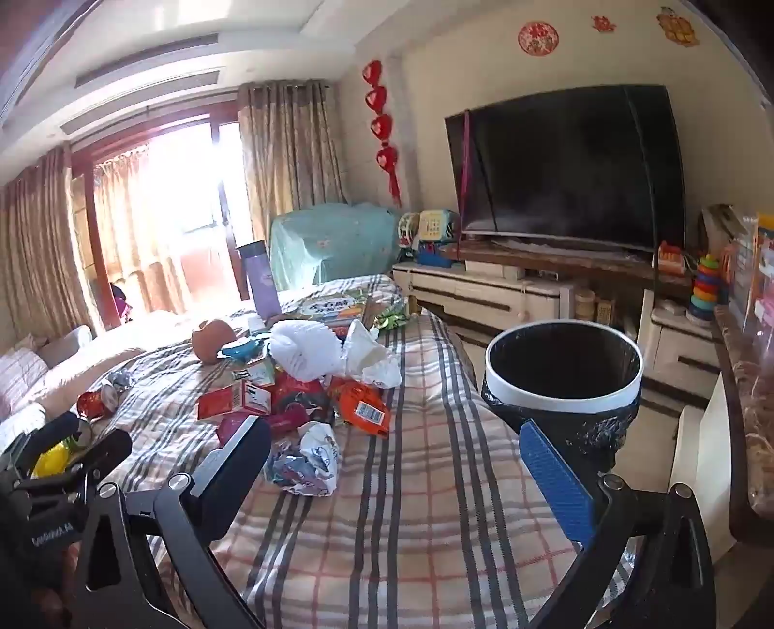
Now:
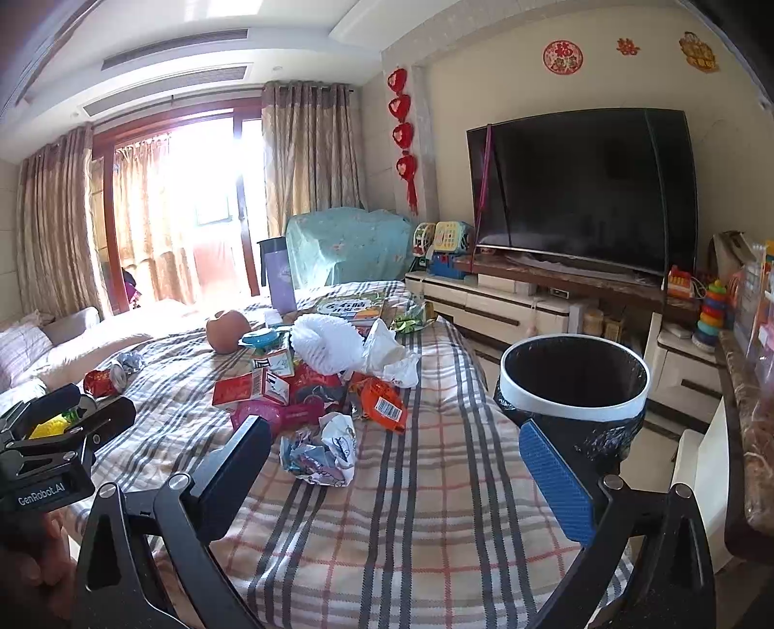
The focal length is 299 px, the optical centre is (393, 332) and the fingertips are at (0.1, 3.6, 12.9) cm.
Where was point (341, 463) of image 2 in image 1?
[322, 473]
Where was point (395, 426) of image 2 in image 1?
[378, 429]
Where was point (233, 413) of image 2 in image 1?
[218, 427]
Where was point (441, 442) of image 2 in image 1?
[426, 444]
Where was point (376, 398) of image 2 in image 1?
[356, 402]
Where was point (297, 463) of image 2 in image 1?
[280, 475]
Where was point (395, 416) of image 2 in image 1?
[378, 419]
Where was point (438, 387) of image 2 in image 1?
[422, 385]
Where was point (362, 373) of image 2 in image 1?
[341, 377]
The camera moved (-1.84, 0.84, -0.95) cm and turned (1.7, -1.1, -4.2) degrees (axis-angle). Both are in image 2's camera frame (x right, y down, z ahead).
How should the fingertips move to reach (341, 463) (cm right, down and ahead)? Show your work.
Same point in image 1: (322, 473)
Lens distortion: too large to triangulate
Depth by eye ≈ 21.1 cm
Right of the camera ≈ -3.9 cm
Down from the camera ≈ 10.0 cm
Offset = (right, down, depth) - fingertips = (-3.9, 10.0, 21.1) - (0.1, 3.6, 12.9) = (-4.0, 6.4, 8.2) cm
Between the fingers? no
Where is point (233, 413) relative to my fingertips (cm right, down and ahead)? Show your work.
Same point in image 1: (218, 427)
Lens distortion: too large to triangulate
Depth by eye ≈ 27.7 cm
Right of the camera ≈ -17.0 cm
Down from the camera ≈ 8.7 cm
Offset = (right, down, depth) - fingertips = (-17.0, 8.7, 27.7) - (0.1, 3.6, 12.9) = (-17.1, 5.1, 14.8) cm
Between the fingers? no
